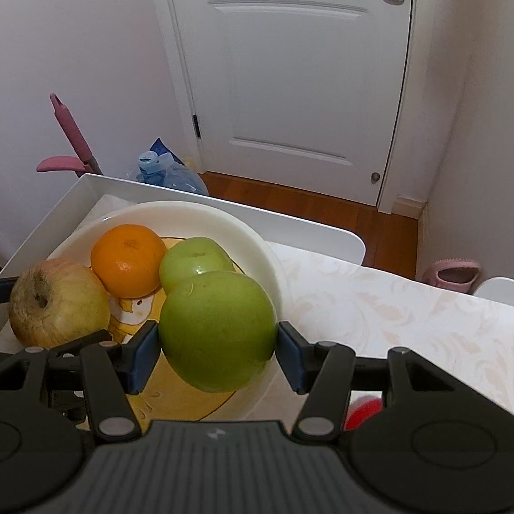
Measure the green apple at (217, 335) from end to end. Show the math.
Actual size ≈ 4.8 cm
Endpoints: (212, 271), (223, 392)
Size in the image = √((223 − 212)² + (392 − 271)²) = 121 px
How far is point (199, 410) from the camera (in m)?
0.190
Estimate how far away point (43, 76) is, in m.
0.682
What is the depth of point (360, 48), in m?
0.816
